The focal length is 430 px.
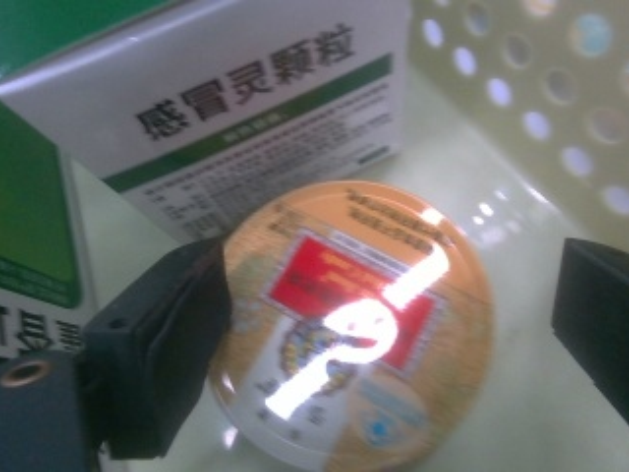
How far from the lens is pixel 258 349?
101mm

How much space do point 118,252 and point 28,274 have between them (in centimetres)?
3.7

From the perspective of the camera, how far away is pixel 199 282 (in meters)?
0.079

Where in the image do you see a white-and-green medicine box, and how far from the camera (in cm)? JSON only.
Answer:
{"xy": [230, 101], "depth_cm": 9.2}

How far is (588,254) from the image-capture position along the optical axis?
3.11 inches

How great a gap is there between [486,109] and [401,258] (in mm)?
62

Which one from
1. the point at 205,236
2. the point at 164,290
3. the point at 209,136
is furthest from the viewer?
the point at 205,236

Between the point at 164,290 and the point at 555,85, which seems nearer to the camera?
the point at 164,290

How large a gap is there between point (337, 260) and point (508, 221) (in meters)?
0.060

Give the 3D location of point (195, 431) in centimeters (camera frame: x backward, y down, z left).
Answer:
(-12.1, 5.4, 3.3)

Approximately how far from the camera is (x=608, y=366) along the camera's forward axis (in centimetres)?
7.4

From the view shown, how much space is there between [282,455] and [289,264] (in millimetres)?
43

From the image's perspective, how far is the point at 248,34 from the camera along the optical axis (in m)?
0.081

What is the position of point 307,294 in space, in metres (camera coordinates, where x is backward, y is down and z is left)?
(-0.103, 0.014, 0.001)

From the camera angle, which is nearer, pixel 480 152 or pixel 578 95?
pixel 578 95

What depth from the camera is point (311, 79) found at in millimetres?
96

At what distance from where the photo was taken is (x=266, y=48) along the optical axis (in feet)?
0.277

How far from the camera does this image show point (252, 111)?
0.097 meters

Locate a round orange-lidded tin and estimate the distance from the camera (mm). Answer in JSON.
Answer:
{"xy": [352, 321], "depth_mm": 100}
